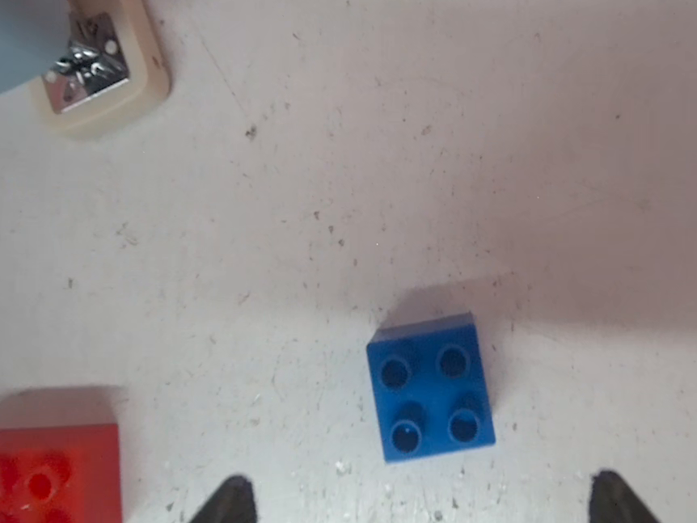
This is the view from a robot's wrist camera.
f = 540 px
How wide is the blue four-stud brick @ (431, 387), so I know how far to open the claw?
32 mm

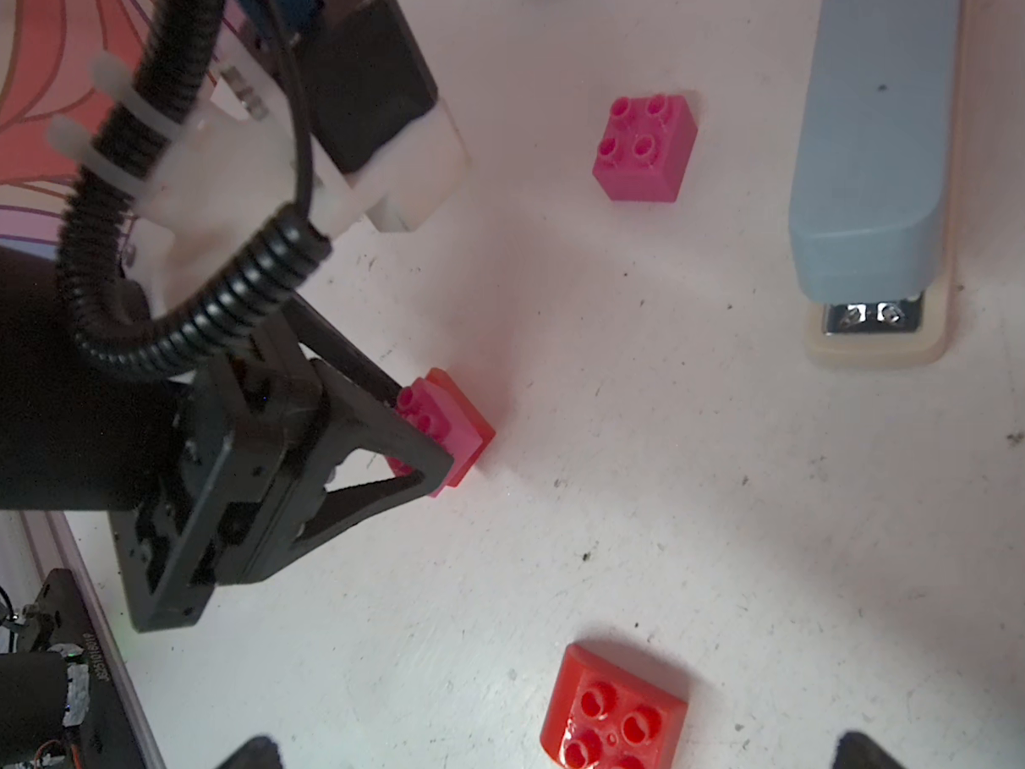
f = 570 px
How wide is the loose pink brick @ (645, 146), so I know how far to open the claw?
36 mm

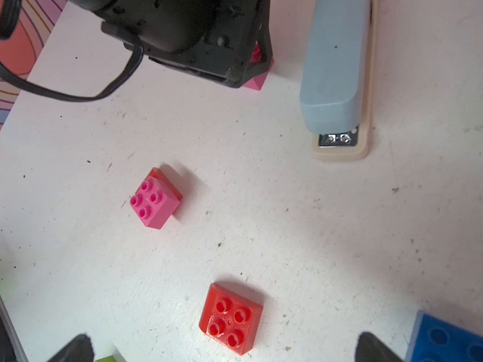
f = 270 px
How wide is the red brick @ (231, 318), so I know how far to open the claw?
45 mm

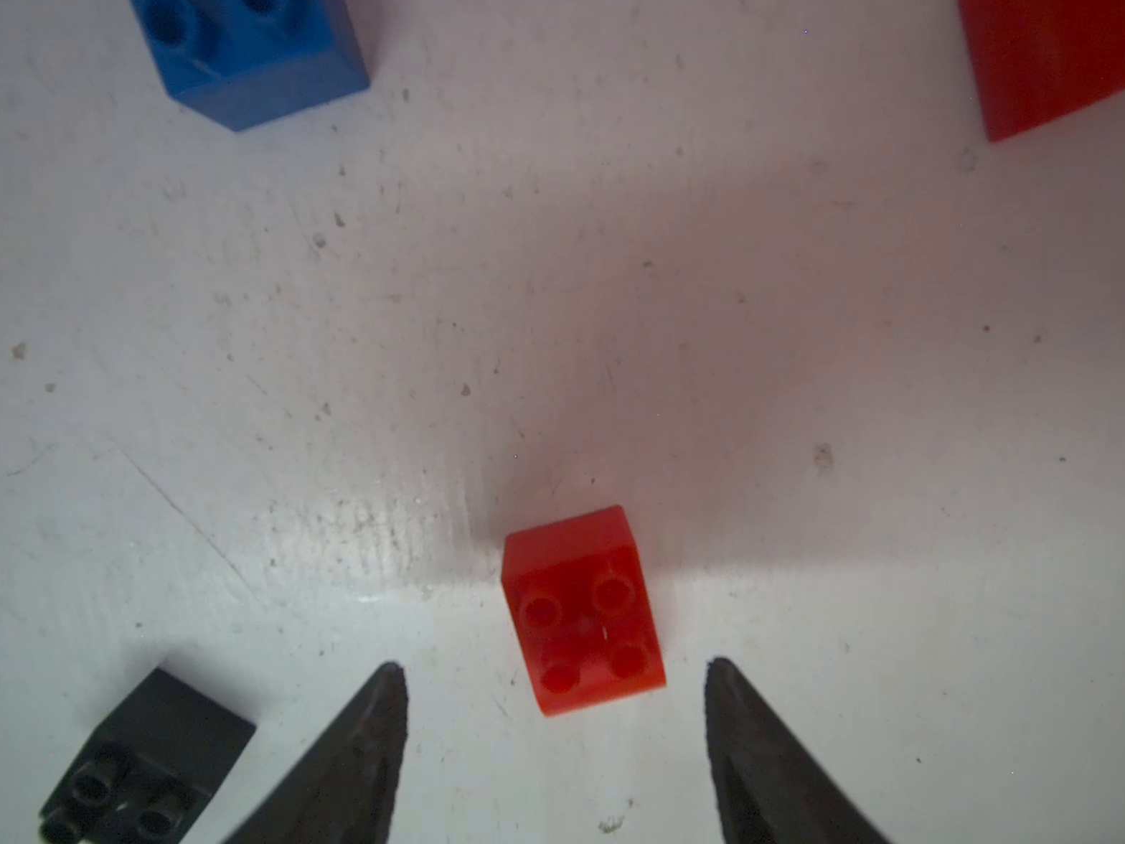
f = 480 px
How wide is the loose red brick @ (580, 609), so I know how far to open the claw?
30 mm

